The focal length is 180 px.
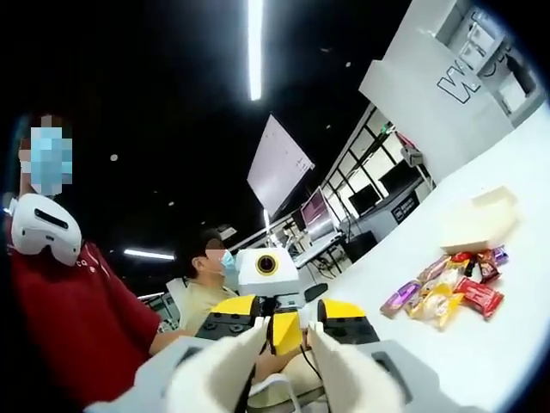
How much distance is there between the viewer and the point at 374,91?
218.2 centimetres

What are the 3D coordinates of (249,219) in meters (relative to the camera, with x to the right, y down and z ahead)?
(-1.072, 0.102, 5.297)

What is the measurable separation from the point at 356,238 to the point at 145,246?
4.628 meters

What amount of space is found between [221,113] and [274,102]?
2.520 ft

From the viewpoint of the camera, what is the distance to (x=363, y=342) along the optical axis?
0.061m

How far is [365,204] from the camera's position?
2.881 m

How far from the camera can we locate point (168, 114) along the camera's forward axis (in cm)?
147.9

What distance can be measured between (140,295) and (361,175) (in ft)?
24.775

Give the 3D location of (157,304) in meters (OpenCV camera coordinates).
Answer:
(-4.079, 2.788, 4.206)

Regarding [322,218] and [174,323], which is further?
[174,323]

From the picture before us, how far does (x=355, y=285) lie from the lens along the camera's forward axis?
47.6 centimetres

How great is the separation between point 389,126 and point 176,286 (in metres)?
6.989

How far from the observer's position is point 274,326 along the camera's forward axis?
4.17 inches

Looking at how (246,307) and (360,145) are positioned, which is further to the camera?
(360,145)

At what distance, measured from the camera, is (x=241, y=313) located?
0.287ft

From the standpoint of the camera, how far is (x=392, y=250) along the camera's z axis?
0.524m

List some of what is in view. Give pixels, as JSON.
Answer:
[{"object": "seated person", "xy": [206, 280]}, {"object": "long strip light", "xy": [254, 47]}]

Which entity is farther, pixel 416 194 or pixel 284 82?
pixel 416 194
